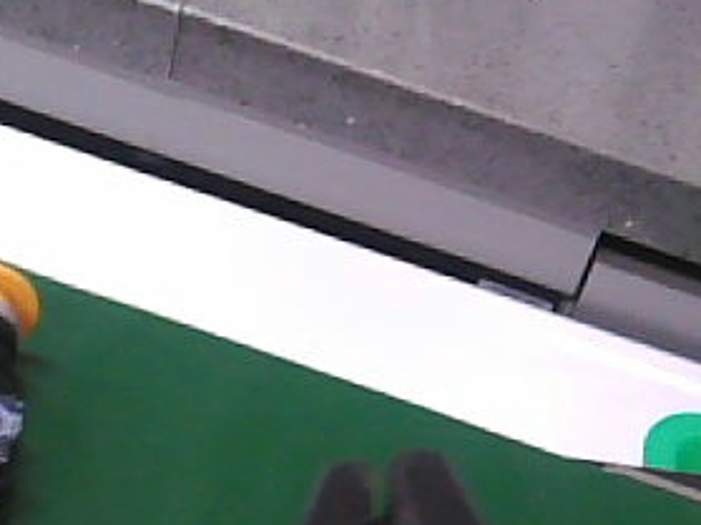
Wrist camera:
- Find the distance between the spot at (6, 433) and the camera. Measure in cm. Roughly is fine. Tell me briefly.
- About 34 cm from the camera.
- Camera-to-spot at (94, 1) range in cm? Roughly is fine. Answer in a sentence.
- Its depth is about 58 cm.
- Distance of the spot at (94, 1) relative to the spot at (471, 232) in cm? Roughly is fine. Tell me briefly.
- ~21 cm
